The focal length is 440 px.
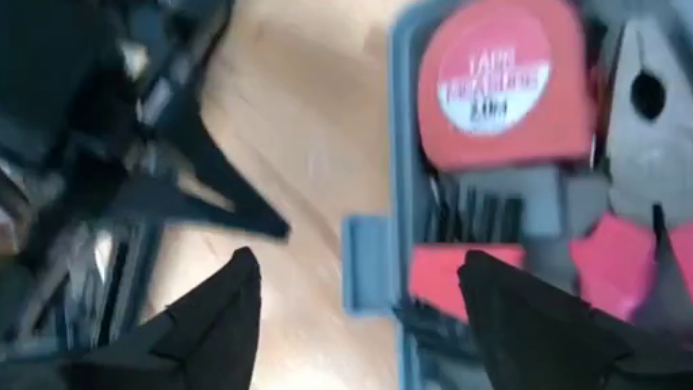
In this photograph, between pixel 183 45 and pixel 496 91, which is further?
pixel 183 45

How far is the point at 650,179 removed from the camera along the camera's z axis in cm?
11.7

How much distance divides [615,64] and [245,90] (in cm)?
24.9

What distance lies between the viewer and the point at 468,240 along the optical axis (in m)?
0.156

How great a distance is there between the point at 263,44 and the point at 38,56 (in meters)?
0.197

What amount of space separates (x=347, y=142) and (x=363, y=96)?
0.026 metres

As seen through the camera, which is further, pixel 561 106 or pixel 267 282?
pixel 267 282

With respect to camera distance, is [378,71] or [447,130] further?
[378,71]

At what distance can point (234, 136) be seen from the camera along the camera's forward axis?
0.330 m

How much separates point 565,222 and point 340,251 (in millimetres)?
126

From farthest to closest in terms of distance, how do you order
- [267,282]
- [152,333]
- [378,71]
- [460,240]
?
[267,282] → [378,71] → [460,240] → [152,333]

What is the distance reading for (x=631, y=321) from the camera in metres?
0.123

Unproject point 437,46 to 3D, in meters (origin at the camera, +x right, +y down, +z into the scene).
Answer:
(0.033, -0.054, 0.164)

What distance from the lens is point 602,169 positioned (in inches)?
5.03

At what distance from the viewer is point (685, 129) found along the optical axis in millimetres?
112

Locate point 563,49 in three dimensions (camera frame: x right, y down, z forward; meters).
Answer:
(0.063, -0.042, 0.131)

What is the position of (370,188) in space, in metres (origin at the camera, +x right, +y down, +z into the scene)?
(0.012, -0.003, 0.226)

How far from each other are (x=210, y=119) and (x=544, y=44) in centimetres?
28.6

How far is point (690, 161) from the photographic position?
0.111 metres

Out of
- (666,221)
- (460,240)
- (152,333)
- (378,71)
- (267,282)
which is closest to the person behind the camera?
(152,333)

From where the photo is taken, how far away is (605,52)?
131 mm

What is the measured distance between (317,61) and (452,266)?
6.26 inches

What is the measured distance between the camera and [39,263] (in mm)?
156
